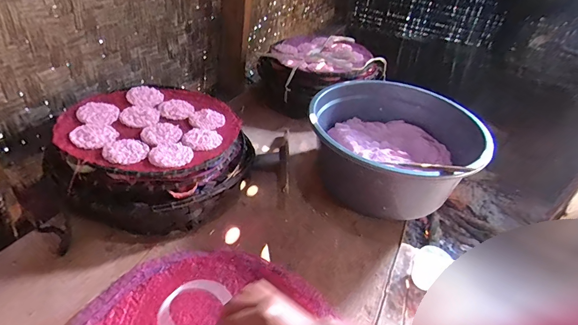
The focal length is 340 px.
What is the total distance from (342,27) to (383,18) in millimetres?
289

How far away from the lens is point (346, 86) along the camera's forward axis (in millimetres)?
964

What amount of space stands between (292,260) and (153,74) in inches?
28.35

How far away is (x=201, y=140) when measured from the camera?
0.719 metres

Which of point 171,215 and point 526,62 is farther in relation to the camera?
point 526,62

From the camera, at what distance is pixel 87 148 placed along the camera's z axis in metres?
0.657

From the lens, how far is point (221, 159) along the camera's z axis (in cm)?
69.9

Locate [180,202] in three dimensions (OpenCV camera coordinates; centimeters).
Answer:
(-20.8, 7.7, 65.1)

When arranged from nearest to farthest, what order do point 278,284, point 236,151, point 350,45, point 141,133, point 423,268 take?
point 278,284 → point 141,133 → point 236,151 → point 350,45 → point 423,268

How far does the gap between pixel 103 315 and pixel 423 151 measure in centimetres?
78.4

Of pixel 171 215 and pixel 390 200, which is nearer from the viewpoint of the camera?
pixel 171 215

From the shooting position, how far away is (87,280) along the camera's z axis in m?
0.584

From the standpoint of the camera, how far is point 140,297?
553mm

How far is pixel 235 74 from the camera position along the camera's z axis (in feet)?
4.462

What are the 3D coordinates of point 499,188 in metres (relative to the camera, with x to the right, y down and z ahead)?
(1.490, 0.181, 2.410)

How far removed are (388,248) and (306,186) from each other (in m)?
0.242

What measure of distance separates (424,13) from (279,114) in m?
1.506

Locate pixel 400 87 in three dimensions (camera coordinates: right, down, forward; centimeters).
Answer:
(31.1, -20.8, 94.6)

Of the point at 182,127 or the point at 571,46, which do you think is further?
the point at 571,46

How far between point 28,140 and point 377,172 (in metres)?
0.768

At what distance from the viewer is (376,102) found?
98.7 centimetres

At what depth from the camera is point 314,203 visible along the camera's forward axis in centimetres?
79.9

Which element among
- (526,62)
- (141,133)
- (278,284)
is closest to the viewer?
(278,284)
